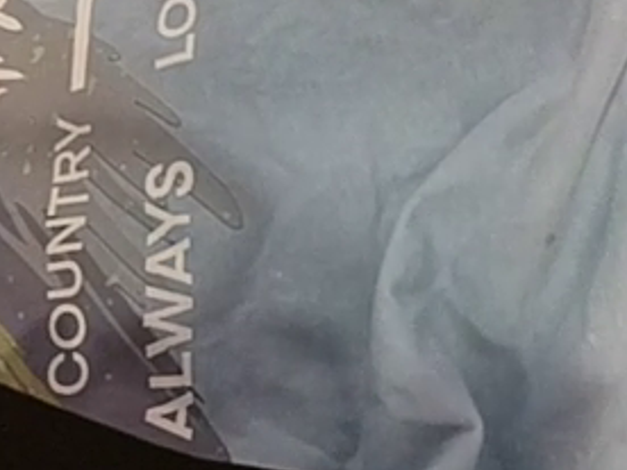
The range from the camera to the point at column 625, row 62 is 15 cm.
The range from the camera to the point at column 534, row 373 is 14 cm.
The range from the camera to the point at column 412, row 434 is 15 cm.
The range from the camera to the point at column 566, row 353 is 14 cm.
